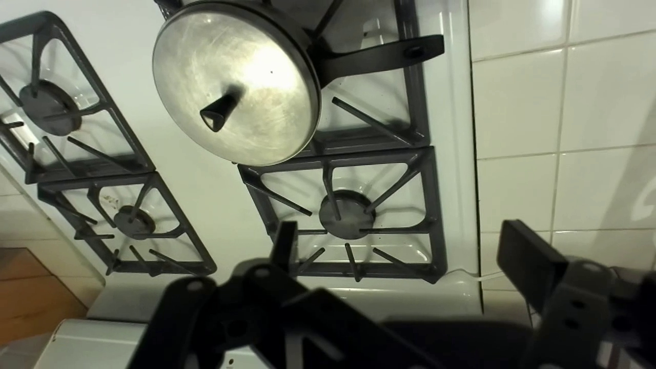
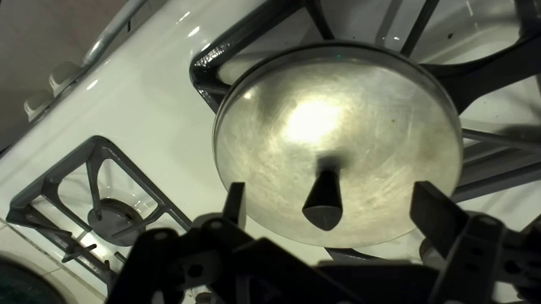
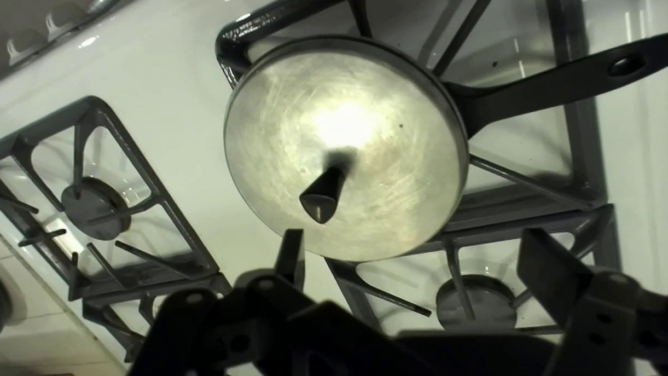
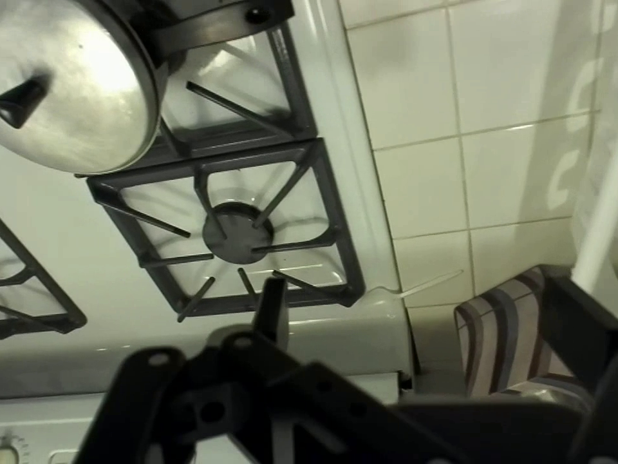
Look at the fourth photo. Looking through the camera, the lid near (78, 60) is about 32.4 centimetres away.
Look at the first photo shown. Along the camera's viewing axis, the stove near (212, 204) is 59.6 centimetres out.
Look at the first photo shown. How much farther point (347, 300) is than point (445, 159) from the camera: 19.7 centimetres.
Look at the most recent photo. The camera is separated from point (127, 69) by 32.6 centimetres.
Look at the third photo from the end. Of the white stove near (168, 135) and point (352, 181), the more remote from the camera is the white stove near (168, 135).
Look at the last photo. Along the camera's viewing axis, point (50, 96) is 34.6 centimetres out.
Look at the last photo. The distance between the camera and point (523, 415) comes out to 9.1 centimetres.
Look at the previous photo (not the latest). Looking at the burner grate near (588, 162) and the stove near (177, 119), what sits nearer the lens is the burner grate.
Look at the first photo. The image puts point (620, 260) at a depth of 46.4 centimetres.
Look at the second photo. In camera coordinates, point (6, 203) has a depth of 47.8 centimetres.
